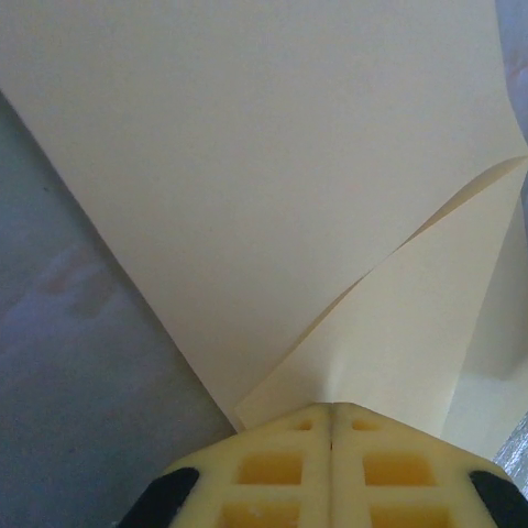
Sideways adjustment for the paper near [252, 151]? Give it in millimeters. Left 13 mm.
